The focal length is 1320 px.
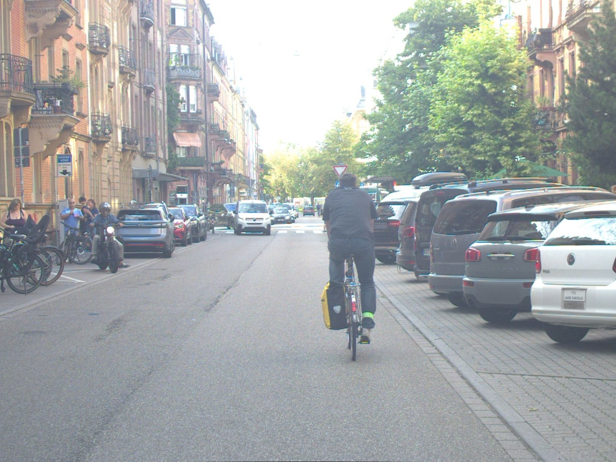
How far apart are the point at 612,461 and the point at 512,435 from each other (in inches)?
39.9

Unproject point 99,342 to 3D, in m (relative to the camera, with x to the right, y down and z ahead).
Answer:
(-2.30, 1.22, 14.55)

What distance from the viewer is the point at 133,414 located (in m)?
9.64

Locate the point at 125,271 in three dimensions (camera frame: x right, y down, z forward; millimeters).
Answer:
(-4031, 892, 29136)

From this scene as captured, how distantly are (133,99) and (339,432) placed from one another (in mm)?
53782

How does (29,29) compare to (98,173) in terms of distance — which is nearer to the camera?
(29,29)

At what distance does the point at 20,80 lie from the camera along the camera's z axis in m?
36.9

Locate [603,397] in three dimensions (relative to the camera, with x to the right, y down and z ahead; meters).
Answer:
(2.25, 1.26, 10.06)

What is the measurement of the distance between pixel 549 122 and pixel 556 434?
53484 millimetres

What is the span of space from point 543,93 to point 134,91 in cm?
2065

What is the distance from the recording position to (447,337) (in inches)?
590

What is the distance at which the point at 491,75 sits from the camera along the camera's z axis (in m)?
54.4

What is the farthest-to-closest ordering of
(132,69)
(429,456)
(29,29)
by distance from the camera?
(132,69) > (29,29) > (429,456)

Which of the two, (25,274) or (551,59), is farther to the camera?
(551,59)

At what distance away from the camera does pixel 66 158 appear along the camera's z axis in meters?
42.7

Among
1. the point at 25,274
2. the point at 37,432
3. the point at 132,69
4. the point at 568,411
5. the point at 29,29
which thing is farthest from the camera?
the point at 132,69

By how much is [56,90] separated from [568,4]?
2782 centimetres

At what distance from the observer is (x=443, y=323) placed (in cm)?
1664

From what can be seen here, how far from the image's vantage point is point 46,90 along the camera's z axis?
131 feet

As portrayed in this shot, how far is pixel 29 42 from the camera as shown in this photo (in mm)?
38216

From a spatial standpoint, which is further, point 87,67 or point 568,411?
point 87,67

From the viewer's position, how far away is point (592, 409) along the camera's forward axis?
9620 millimetres

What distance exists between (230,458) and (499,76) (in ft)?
157
